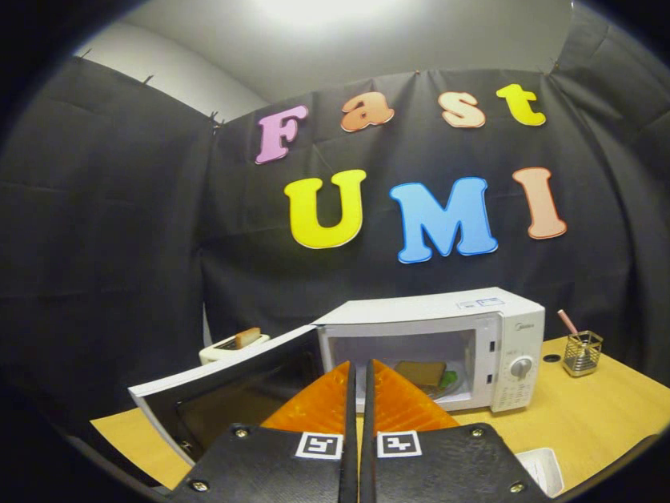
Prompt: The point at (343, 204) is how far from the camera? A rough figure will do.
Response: about 36 inches

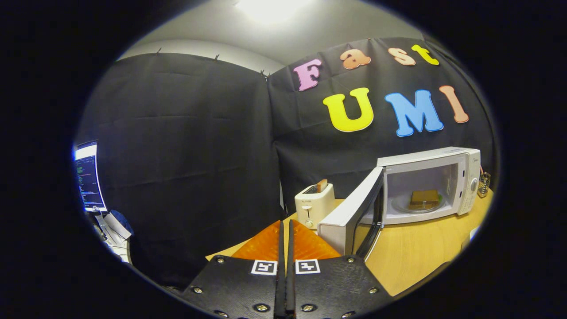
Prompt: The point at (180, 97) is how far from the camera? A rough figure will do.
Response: about 24 inches

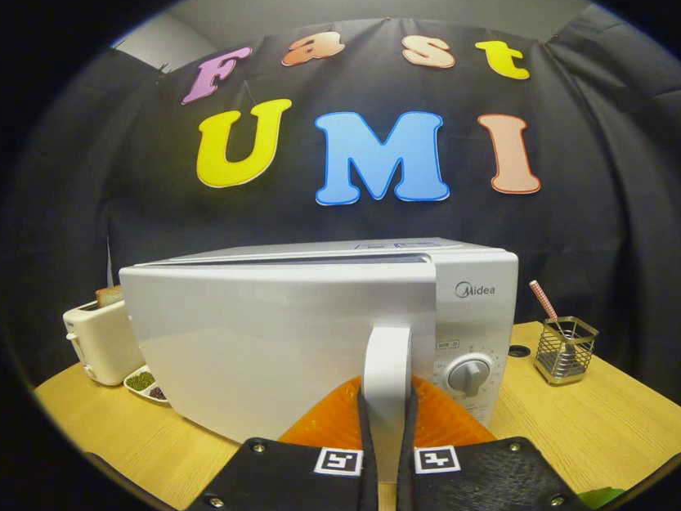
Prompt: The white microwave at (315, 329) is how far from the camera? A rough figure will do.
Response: about 5 inches

